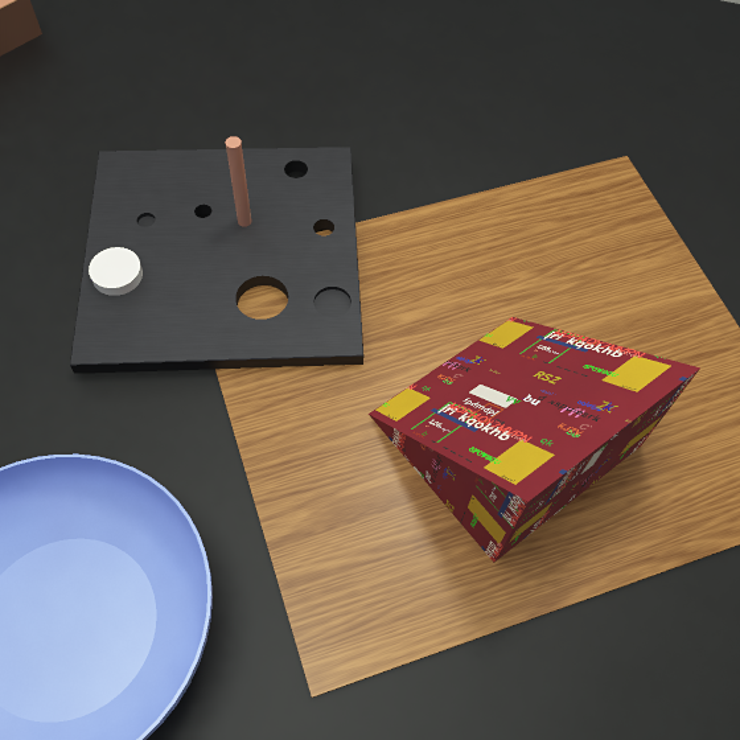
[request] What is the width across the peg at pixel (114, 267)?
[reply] 3.0cm.
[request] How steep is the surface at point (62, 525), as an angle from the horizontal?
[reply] 26°.
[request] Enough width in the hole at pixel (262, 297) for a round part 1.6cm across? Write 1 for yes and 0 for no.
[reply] 1
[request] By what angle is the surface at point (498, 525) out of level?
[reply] 90°.
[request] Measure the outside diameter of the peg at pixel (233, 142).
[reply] 0.9cm.
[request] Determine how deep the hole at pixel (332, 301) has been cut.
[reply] 0.3cm.
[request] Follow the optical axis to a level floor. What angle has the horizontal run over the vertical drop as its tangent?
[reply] 30°.
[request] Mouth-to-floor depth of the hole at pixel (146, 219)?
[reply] 0.3cm.
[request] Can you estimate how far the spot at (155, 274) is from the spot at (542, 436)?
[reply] 25.3cm.
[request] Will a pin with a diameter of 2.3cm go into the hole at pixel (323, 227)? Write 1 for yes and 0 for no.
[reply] 0
